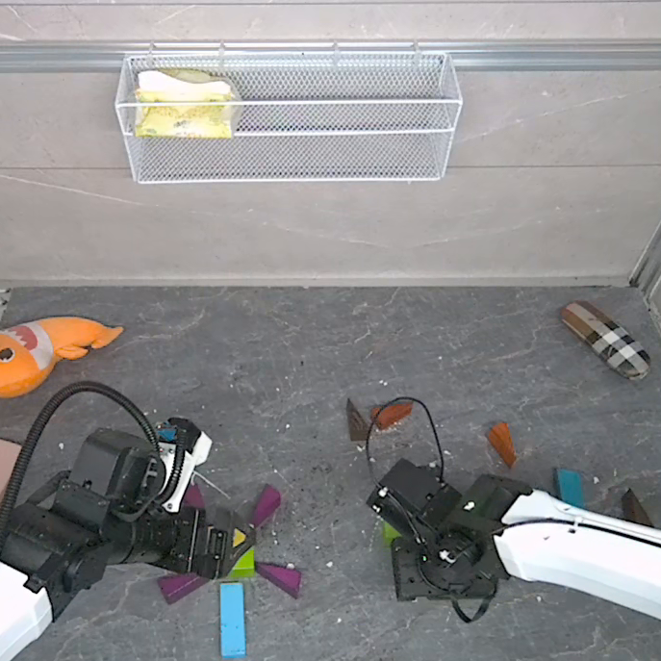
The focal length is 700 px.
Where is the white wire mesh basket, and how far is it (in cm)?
(402, 125), 90.1 cm
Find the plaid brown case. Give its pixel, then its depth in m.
(615, 344), 1.106 m
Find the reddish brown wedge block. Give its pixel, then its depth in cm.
(390, 413), 105.6 cm
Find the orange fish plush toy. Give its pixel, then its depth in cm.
(7, 364), 101.7 cm
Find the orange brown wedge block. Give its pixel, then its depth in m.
(499, 434), 1.013 m
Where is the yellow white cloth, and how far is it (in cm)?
(180, 103), 88.5 cm
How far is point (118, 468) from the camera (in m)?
0.604
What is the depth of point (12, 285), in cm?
125.3
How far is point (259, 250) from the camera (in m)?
1.222
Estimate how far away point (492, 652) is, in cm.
84.3
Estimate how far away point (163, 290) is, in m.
1.233
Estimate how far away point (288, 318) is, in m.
1.188
